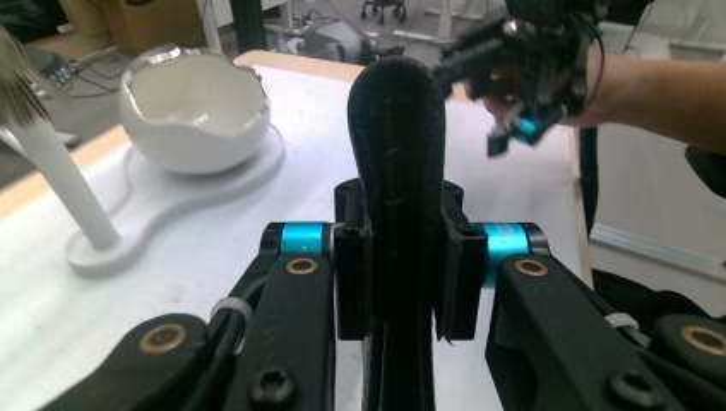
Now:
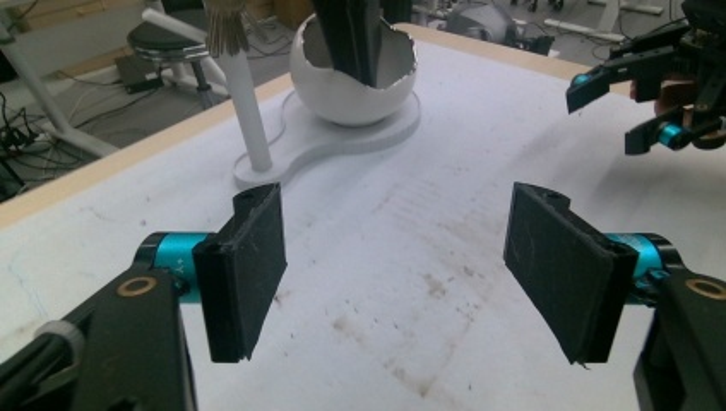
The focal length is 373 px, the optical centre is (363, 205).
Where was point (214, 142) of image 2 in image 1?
[38, 221]
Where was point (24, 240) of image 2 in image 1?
out of view
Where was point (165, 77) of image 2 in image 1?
out of view
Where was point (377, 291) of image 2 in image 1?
hidden
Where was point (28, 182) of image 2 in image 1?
out of view
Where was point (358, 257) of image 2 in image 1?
hidden
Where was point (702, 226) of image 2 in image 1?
[544, 214]
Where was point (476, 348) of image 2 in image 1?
hidden
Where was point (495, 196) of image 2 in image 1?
hidden
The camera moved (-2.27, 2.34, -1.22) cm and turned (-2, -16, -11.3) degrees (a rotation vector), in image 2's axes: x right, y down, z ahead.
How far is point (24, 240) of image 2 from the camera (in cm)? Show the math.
Match in image 1: out of view, so can't triangulate
Estimated depth ≈ 31.8 cm
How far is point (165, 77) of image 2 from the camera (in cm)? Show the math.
Match in image 1: out of view, so can't triangulate
Estimated depth ≈ 195.1 cm
